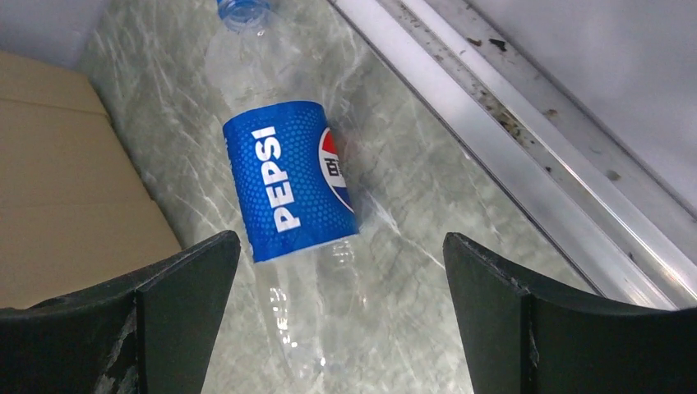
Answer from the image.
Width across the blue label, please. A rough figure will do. 6 cm
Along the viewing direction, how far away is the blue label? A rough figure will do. 18 cm
